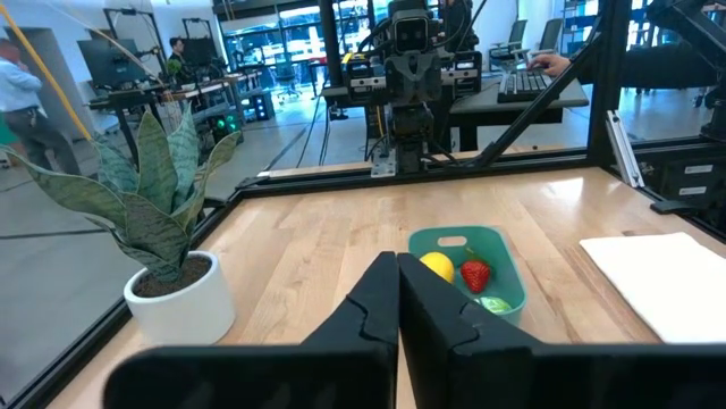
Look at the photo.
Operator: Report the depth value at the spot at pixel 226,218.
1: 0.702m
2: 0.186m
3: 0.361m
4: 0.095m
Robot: 1
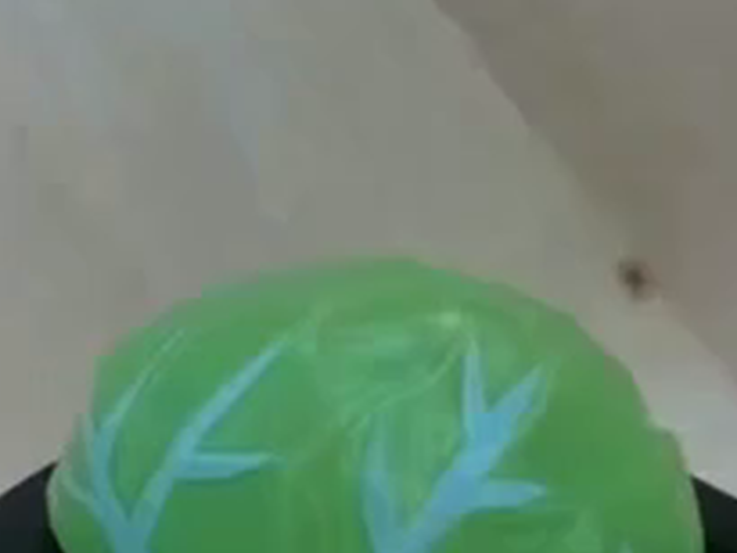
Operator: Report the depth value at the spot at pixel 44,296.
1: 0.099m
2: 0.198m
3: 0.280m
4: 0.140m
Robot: 4
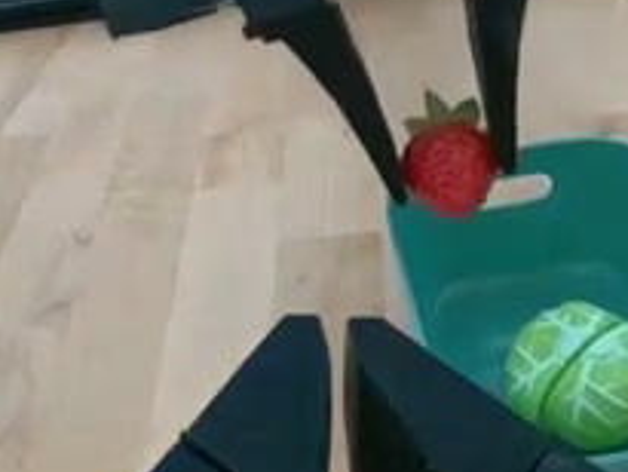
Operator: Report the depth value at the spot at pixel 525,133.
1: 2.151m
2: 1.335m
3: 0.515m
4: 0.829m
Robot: 3
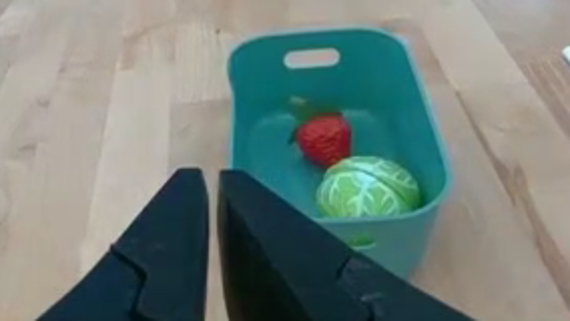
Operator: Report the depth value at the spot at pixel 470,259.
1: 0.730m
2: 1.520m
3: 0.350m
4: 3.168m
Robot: 3
